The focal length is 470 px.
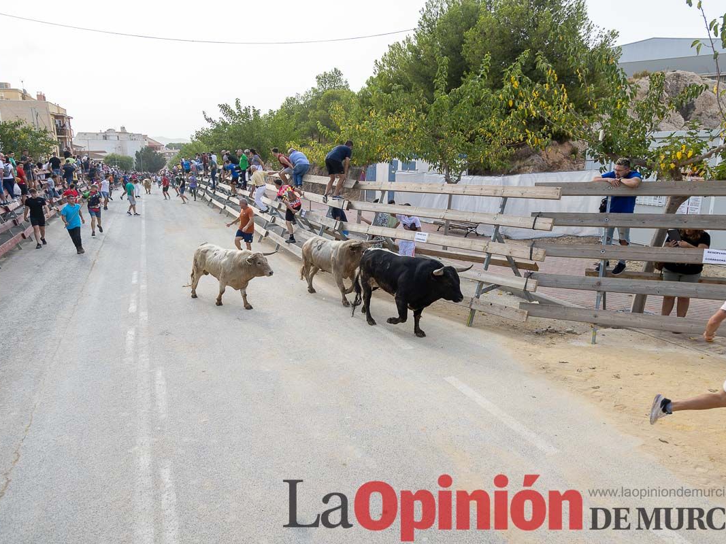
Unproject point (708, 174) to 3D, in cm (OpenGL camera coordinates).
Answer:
(601, 170, -825)

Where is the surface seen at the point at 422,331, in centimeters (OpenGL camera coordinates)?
(102, -101, -801)

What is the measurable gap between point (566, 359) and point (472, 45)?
70.2ft

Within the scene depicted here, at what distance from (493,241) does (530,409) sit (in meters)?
3.73

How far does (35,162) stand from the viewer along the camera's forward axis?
2785cm

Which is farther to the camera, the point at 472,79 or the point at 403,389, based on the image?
the point at 472,79

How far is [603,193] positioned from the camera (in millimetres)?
7697

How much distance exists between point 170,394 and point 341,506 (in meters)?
2.92

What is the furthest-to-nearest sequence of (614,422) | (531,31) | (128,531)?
(531,31) → (614,422) → (128,531)

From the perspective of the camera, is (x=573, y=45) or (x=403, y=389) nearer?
(x=403, y=389)

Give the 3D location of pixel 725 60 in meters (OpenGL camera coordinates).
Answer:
(30.94, 18.11, -40.50)

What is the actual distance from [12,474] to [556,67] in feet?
85.3

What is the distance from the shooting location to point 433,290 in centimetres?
777

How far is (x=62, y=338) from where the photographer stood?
7647mm

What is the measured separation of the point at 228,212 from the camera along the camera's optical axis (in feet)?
80.6

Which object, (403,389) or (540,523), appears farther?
(403,389)

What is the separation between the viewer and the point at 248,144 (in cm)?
3495

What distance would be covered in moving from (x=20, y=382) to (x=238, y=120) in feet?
105

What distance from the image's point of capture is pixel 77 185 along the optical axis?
29749mm

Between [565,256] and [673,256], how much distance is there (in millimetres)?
1531

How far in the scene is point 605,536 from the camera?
3.69 meters

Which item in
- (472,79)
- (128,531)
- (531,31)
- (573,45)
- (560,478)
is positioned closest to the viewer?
(128,531)

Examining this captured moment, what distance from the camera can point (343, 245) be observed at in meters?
9.77
